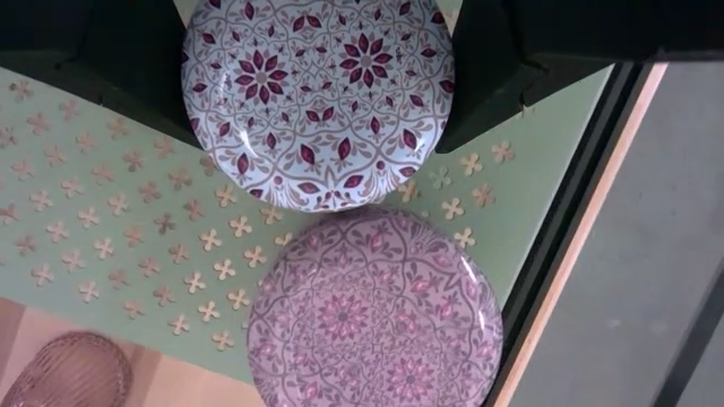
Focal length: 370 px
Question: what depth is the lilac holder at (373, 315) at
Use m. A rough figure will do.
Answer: About 0.08 metres.

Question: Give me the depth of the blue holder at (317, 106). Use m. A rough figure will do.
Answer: About 0.08 metres.

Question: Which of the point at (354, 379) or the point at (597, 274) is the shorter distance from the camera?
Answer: The point at (354, 379).

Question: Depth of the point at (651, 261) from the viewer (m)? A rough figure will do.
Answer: About 1.12 metres.

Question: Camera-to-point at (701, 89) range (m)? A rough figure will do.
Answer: About 1.09 metres.

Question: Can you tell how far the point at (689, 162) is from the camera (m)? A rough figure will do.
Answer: About 1.11 metres.

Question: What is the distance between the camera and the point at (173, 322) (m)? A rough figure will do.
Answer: About 0.14 metres.

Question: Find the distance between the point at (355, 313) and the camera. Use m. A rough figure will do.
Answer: About 0.08 metres.

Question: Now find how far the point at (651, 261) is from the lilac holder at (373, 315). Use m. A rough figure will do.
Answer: About 1.39 metres.

